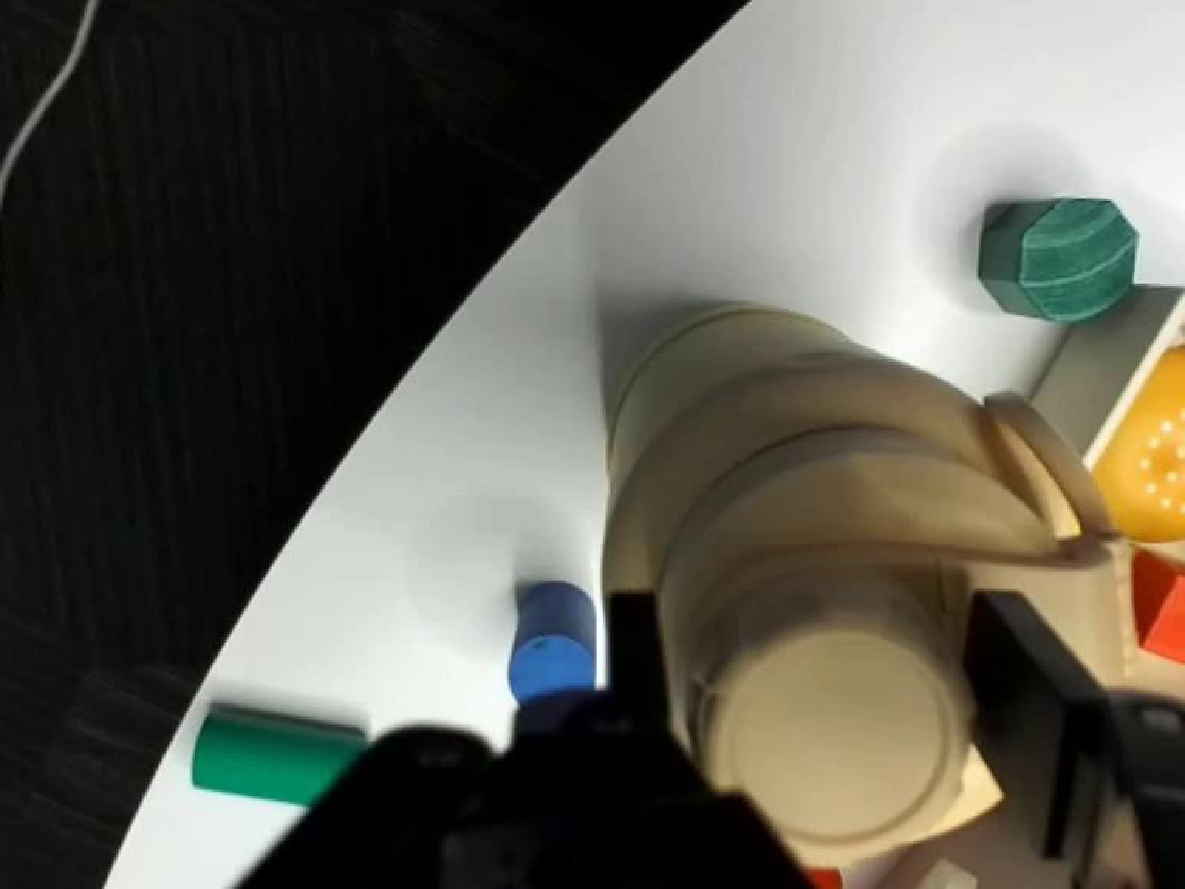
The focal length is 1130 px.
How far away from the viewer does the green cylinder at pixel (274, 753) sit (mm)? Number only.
422
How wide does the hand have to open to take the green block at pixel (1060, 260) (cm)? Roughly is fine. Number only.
5
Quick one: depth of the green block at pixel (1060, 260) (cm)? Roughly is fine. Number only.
36
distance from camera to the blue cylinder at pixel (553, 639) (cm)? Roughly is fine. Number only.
37
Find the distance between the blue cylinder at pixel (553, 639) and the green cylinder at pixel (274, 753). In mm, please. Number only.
125
